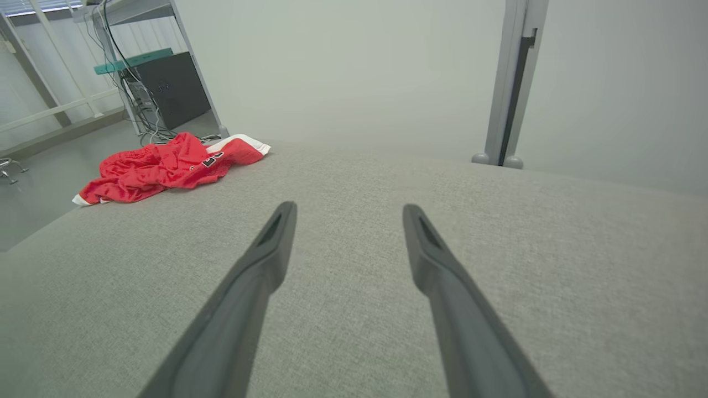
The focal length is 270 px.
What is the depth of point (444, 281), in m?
0.07
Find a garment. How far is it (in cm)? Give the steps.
Position in the image: (166, 166)
Edges: (80, 191), (250, 142)
Size in the image = √((250 − 80)² + (191 − 142)²) = 177 px
Actual size ≈ 29.1 cm
Depth = focal length × actual size / size in the image = 270 × 29.1 / 177 = 44.4 cm
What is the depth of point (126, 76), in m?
1.80
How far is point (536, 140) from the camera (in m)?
0.57
